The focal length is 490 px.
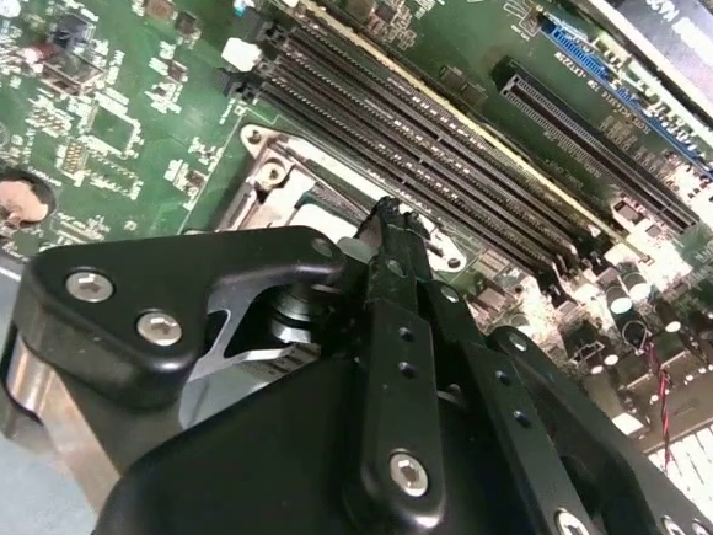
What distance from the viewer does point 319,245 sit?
0.11 meters

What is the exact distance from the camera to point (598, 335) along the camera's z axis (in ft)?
0.70

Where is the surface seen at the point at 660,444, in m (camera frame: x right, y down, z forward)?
(0.132, 0.077, 0.209)

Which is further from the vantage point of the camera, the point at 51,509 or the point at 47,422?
the point at 51,509

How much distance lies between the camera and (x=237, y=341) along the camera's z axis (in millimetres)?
103

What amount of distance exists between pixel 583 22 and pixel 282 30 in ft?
0.28

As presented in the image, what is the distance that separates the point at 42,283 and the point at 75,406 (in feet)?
0.06

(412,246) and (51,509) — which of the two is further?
(51,509)

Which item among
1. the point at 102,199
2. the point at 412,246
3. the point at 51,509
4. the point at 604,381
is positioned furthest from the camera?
the point at 604,381

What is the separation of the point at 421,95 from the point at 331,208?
0.177 ft

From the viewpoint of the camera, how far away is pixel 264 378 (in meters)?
0.25

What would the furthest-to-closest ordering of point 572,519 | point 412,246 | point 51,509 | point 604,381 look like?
1. point 604,381
2. point 51,509
3. point 412,246
4. point 572,519

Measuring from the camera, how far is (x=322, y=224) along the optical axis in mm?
188

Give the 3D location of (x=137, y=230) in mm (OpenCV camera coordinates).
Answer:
(-93, -16, 207)

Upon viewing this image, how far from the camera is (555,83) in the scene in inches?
6.19

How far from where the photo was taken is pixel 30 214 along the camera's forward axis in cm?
20.0

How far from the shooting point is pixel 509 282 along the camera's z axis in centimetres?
20.8

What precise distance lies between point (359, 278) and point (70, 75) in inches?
4.75

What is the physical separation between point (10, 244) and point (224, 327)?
0.18 metres

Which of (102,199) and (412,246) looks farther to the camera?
(102,199)

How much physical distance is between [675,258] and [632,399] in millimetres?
67

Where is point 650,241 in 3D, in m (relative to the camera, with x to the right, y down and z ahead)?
(0.116, -0.010, 0.190)

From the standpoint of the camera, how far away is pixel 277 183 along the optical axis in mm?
183
